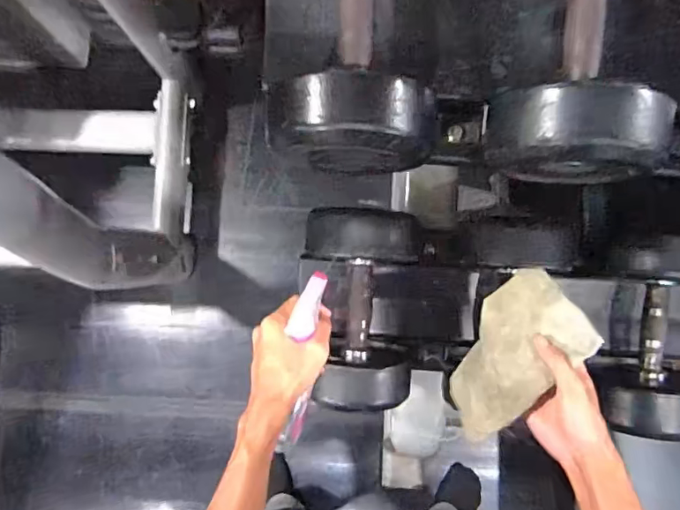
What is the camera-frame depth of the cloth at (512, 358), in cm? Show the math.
Edges: (462, 427), (588, 319)
True size across the line of sight ≈ 17.4 cm
Size in pixels = √((588 − 462)² + (427 − 319)²) = 166 px
Focal length ≈ 520 px
Distance = focal length × true size ÷ size in pixels = 520 × 17.4 ÷ 166 = 54.5 cm
